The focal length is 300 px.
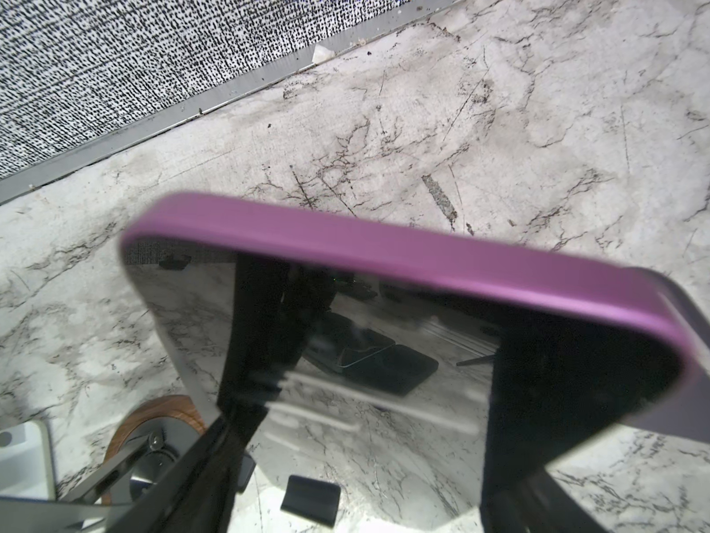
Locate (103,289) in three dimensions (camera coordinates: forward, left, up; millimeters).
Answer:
(240, 203, -17)

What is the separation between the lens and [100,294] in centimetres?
24.0

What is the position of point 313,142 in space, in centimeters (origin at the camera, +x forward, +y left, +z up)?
(24.5, 3.5, 9.7)

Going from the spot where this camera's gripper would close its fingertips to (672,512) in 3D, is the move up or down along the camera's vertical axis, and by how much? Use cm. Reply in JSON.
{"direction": "down", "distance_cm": 9.1}

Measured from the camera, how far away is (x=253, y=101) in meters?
0.26

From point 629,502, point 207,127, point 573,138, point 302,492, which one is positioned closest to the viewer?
point 302,492

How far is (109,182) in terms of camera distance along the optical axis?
255mm

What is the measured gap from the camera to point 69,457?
0.22 metres

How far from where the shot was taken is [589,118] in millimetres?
228

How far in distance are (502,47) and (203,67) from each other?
265mm

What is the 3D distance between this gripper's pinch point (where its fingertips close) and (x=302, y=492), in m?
0.07

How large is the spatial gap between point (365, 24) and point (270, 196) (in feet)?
0.61

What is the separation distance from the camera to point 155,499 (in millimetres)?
62

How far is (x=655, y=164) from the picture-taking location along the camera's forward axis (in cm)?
21.9

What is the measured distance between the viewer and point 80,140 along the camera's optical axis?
0.28 metres

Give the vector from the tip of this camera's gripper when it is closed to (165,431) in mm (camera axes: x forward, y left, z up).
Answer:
(112, 129, -59)

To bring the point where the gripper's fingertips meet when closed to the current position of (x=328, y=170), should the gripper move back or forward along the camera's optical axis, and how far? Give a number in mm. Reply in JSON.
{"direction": "forward", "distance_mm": 144}

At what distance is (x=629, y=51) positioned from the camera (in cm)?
23.4

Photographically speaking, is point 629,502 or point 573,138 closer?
point 629,502

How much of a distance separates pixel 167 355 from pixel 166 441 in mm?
54

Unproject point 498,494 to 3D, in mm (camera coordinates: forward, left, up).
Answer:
(82, -39, -57)

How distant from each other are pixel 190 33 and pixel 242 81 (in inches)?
2.03

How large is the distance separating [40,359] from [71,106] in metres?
0.20

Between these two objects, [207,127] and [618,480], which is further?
[207,127]

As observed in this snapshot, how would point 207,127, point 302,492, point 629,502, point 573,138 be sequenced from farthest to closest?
point 207,127 → point 573,138 → point 629,502 → point 302,492

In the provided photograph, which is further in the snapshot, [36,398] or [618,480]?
[36,398]

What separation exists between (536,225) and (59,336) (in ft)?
1.24
